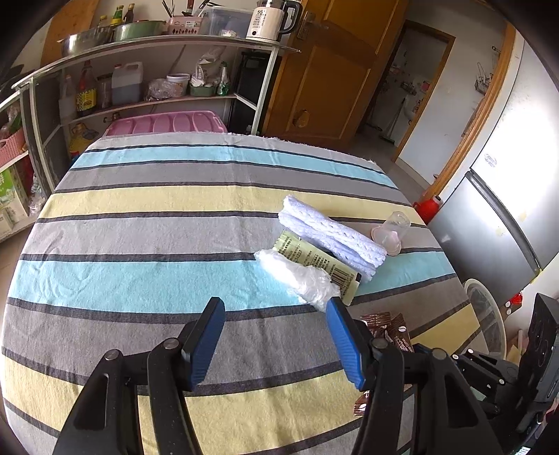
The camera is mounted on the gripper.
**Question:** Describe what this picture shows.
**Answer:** A gripper with blue-tipped fingers is over a table with a striped grey, yellow and blue cover, on which lie a pale folded cloth, a white crumpled item, wrappers and a clear plastic cup, with cluttered shelves, a wooden door and a silver fridge behind.

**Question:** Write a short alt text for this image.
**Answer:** Black and blue gripper fingers reach toward a folded cloth and wrappers on a striped tablecloth in a home.

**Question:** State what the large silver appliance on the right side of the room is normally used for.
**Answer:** Keeping food cold

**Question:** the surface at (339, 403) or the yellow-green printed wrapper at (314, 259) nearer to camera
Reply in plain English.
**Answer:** The surface at (339, 403) is nearer.

